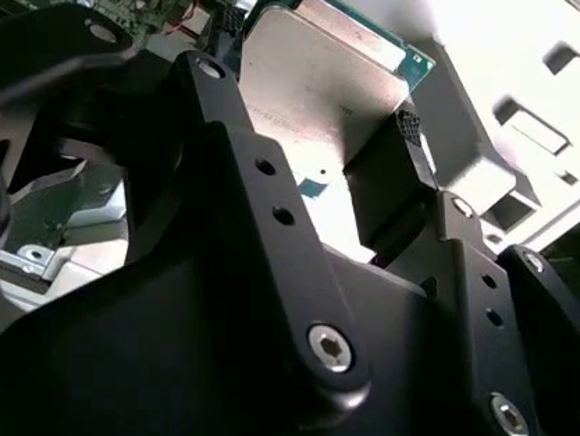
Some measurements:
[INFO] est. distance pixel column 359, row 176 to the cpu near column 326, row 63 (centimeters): 3.3
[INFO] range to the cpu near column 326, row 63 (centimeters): 14.5
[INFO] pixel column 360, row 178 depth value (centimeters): 15.8
